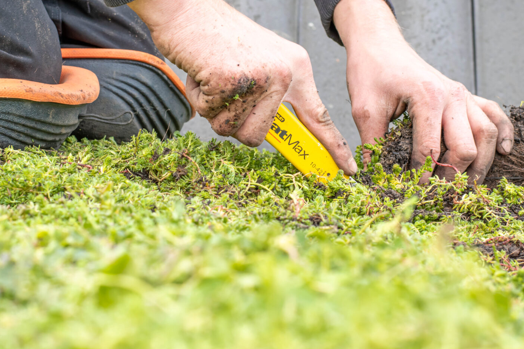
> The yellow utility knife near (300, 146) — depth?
42.0 centimetres.
